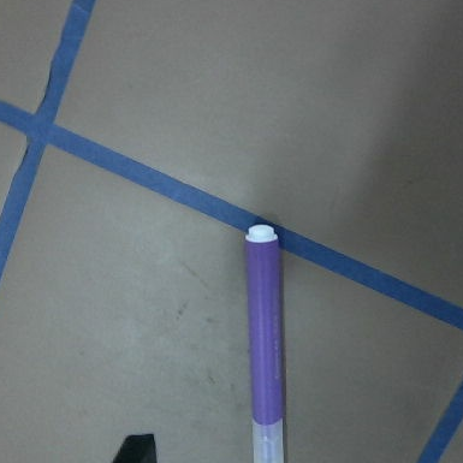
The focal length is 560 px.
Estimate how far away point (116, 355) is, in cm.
28.8
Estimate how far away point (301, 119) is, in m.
0.260
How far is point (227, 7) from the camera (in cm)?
25.3
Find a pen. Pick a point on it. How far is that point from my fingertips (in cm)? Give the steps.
Where the fingertips would meet: pixel (323, 443), depth ≈ 16.0 cm
Pen: pixel (261, 247), depth ≈ 26.0 cm
Ahead = object depth − fingertip depth = 26.0 − 16.0 = 10.0 cm
Right of the fingertips ≈ -2.1 cm
Down from the fingertips ≈ -5.6 cm
Straight-line distance = √(ahead² + right² + down²) = √(10.0² + (-2.1)² + (-5.6)²) = 11.7 cm
